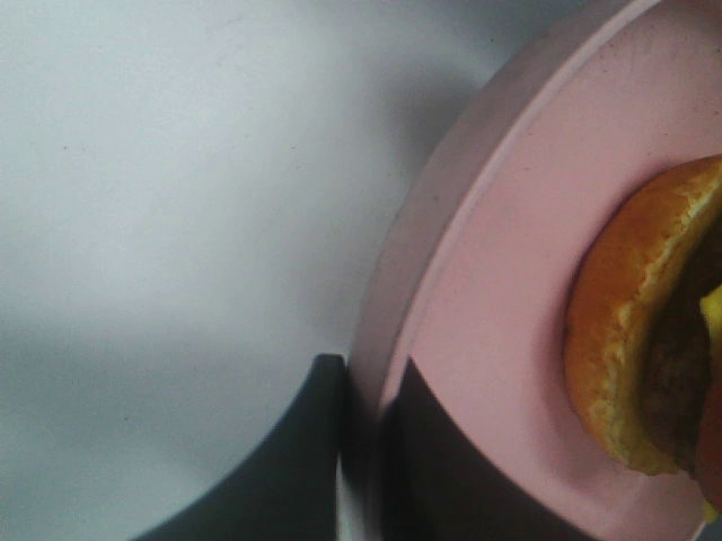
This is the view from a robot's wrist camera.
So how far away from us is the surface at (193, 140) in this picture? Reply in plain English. The camera is 17.9 cm from the surface at (193, 140).
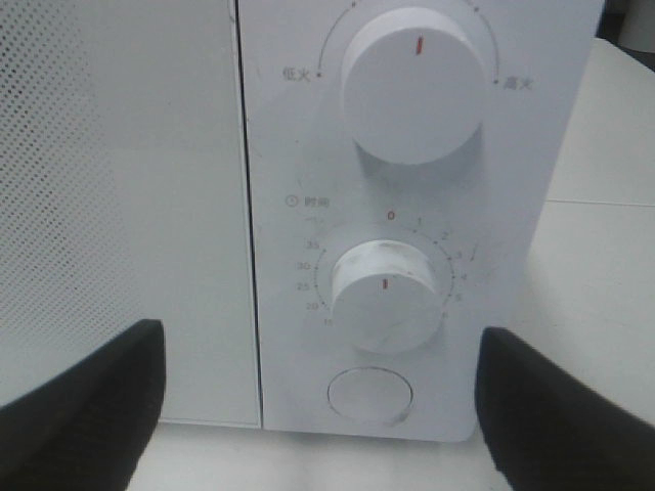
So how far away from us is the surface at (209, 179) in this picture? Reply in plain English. The camera is 16.5 cm from the surface at (209, 179).
